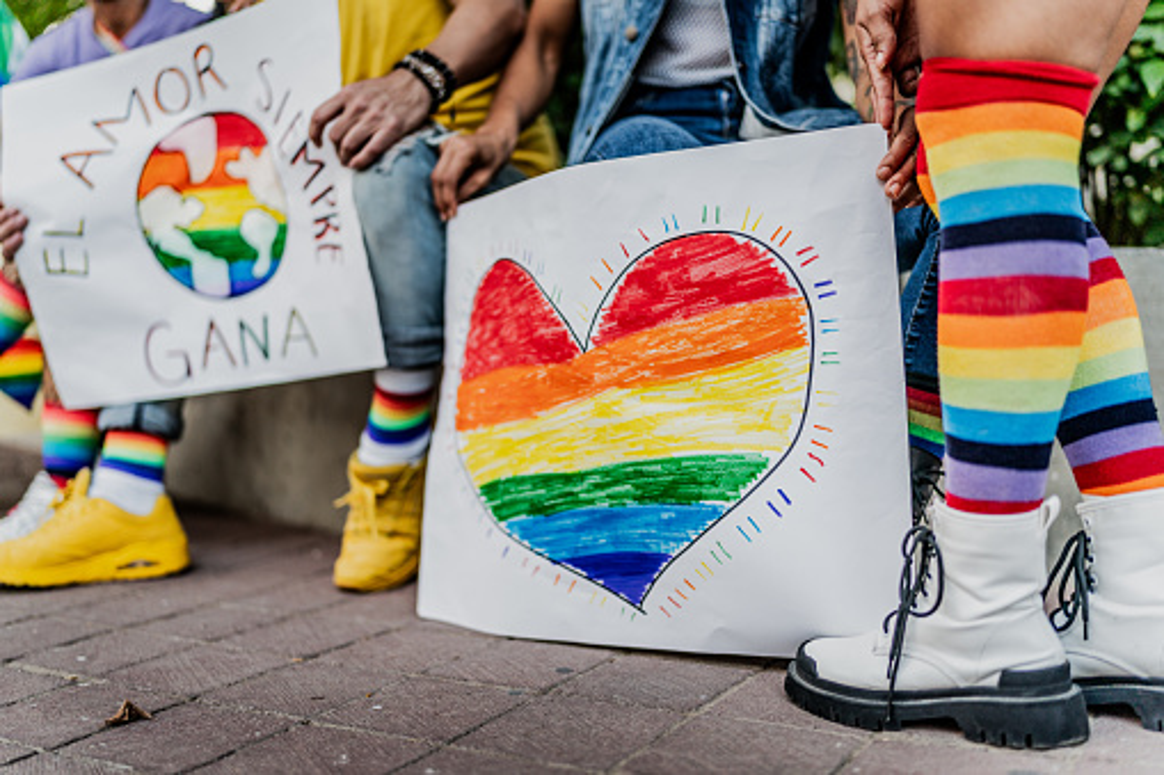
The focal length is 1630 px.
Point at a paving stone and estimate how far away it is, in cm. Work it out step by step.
Pixel: (426, 707)
Endpoints: (325, 716), (524, 700)
Span in pixels = sqrt((524 - 325)**2 + (716 - 700)**2) = 200 px
Physical span ~ 16.1 cm
Depth = focal length * physical span / span in pixels = 1630 * 16.1 / 200 = 131.2 cm
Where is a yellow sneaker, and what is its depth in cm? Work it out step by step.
Pixel: (380, 526)
Endpoints: (369, 590), (392, 467)
Span in pixels = sqrt((392 - 369)**2 + (590 - 467)**2) = 125 px
Physical span ~ 13.6 cm
Depth = focal length * physical span / span in pixels = 1630 * 13.6 / 125 = 177.3 cm
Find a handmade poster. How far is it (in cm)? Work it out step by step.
Pixel: (675, 403)
Endpoints: (552, 636), (817, 133)
Span in pixels = sqrt((817 - 552)**2 + (636 - 133)**2) = 569 px
Physical span ~ 49.1 cm
Depth = focal length * physical span / span in pixels = 1630 * 49.1 / 569 = 140.7 cm
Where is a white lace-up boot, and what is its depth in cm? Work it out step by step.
Pixel: (957, 641)
Endpoints: (808, 709), (1041, 602)
Span in pixels = sqrt((1041 - 808)**2 + (709 - 602)**2) = 256 px
Physical span ~ 19.1 cm
Depth = focal length * physical span / span in pixels = 1630 * 19.1 / 256 = 121.6 cm
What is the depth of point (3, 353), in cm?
192.8
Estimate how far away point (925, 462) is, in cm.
141.6
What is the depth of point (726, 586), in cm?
138.3
